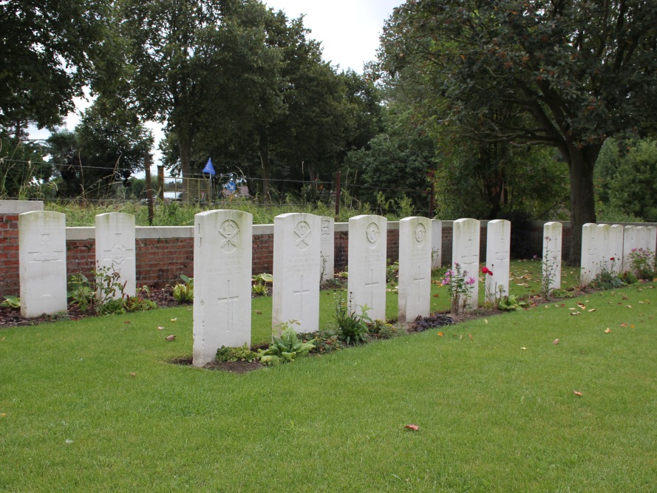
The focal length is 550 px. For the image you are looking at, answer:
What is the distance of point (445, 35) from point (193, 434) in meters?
12.6

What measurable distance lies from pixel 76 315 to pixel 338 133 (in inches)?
1122

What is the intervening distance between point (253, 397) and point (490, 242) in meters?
5.77

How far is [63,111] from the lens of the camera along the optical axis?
66.4 feet

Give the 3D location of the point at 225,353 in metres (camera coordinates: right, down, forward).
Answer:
(-0.99, 1.03, 5.33)

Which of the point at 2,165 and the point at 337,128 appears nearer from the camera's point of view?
the point at 2,165

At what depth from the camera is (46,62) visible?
728 inches

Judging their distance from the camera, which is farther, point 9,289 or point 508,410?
point 9,289

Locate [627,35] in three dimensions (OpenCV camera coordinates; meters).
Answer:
(6.91, -4.86, 12.87)

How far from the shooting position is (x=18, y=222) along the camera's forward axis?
289 inches

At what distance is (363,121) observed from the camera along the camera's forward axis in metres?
39.9

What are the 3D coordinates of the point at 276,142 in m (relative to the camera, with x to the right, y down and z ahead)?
(-3.24, -6.43, 34.18)

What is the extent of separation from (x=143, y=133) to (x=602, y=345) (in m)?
35.5

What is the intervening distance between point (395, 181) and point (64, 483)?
89.7 ft

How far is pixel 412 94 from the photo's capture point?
22650 millimetres

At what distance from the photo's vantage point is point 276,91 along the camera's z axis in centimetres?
2844

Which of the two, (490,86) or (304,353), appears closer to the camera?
(304,353)

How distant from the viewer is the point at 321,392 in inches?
173

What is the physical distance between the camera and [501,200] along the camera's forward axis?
61.2 ft

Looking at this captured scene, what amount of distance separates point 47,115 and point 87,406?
62.3 feet

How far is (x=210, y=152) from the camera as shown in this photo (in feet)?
118

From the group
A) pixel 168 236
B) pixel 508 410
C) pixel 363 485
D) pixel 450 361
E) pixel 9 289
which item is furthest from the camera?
pixel 168 236

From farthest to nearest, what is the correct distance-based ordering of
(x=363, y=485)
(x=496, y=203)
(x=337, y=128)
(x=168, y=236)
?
(x=337, y=128) → (x=496, y=203) → (x=168, y=236) → (x=363, y=485)
